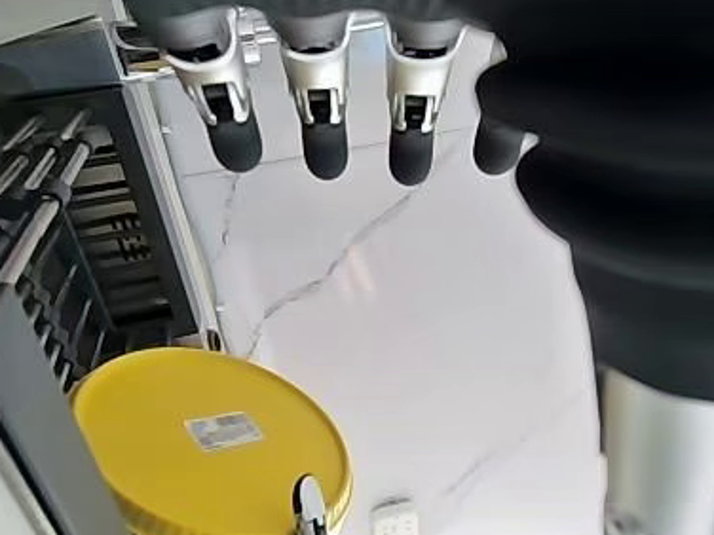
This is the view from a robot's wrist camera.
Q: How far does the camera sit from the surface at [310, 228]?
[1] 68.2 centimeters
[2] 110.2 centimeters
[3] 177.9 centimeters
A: 1
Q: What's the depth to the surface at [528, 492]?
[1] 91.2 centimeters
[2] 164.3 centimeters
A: 1
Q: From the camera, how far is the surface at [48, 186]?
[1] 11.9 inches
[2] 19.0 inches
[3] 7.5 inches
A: 1
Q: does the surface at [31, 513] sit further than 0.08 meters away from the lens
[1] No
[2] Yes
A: 2
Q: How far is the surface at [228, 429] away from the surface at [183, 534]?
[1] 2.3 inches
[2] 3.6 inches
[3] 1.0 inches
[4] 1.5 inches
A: 2
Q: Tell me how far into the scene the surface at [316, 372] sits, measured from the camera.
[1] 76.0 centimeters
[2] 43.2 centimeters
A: 1
